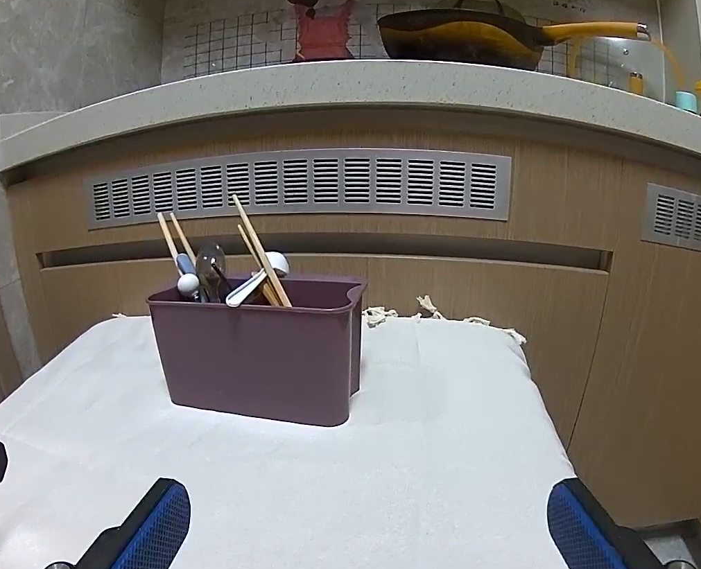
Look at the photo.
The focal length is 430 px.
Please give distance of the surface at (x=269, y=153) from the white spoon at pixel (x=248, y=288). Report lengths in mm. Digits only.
229
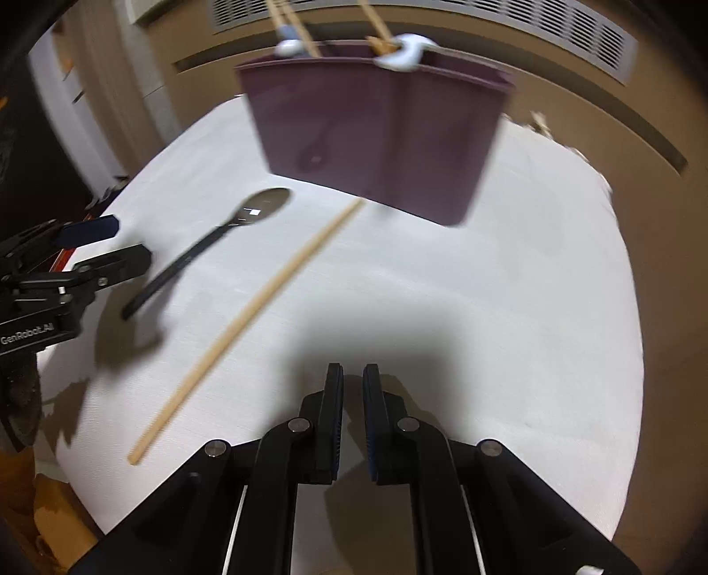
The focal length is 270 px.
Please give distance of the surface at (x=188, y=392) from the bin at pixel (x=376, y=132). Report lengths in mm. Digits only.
182
